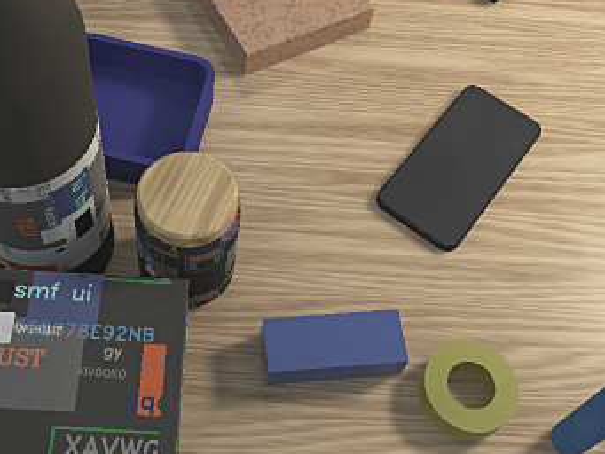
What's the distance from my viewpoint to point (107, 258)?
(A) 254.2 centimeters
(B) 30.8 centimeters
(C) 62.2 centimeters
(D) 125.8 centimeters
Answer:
(C) 62.2 centimeters
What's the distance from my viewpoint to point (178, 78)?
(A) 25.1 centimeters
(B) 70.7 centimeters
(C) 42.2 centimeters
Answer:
(B) 70.7 centimeters
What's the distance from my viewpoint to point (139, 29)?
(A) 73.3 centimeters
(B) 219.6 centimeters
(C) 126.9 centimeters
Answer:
(A) 73.3 centimeters
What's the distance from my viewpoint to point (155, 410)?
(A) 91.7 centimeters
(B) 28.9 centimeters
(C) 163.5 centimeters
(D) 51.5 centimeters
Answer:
(D) 51.5 centimeters
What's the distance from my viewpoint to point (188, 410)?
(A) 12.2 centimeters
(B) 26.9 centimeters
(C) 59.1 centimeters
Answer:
(C) 59.1 centimeters
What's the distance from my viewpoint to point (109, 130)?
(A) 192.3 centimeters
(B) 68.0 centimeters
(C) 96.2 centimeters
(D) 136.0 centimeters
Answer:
(B) 68.0 centimeters
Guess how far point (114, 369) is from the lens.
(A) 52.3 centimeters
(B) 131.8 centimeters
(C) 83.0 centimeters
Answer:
(A) 52.3 centimeters
